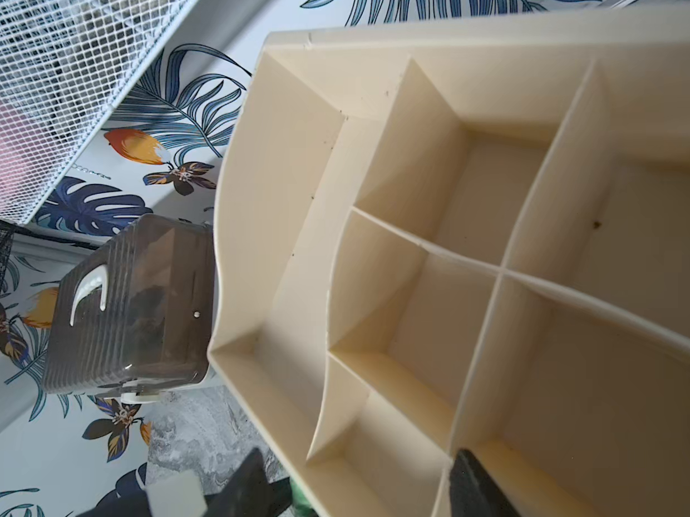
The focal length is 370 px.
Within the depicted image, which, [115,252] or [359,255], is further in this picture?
[115,252]

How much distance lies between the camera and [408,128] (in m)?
0.125

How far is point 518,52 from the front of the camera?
0.091 meters

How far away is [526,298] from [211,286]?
42.0cm

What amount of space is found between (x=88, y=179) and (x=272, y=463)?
55.6 cm

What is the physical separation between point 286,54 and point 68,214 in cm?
72.0

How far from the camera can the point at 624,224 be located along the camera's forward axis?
11.0 cm

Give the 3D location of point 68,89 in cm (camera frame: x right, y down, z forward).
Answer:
(-18.1, -10.3, 25.5)

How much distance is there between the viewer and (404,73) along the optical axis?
11.7 centimetres

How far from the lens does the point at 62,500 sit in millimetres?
692

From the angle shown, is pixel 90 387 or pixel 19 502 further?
pixel 19 502

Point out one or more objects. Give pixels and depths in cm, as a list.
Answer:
- cream organizer (423,83): 12.2 cm

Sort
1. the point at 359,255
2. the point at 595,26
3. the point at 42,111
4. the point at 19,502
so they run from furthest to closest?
the point at 19,502 → the point at 42,111 → the point at 359,255 → the point at 595,26

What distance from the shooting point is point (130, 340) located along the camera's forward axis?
403 mm

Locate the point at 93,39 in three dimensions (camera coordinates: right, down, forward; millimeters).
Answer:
(-145, -119, 226)

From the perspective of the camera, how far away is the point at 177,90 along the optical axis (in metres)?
0.463

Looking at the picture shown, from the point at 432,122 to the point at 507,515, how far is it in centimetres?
10.9

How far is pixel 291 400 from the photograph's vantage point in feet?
0.634
